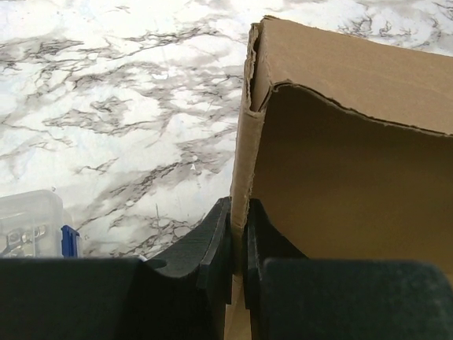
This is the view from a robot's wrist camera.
To tow the cardboard seen at (370, 149) toward the nearer side edge of the picture, do you pull it left?
A. no B. yes
A
If the cardboard seen at (370, 149) were nudged toward the picture's centre line, which way would it travel, left or right?
A. left B. right
A
Which direction, right or left, would you tug the box seen at (35, 230) to get it farther from the middle of the image?
A. right B. left
B
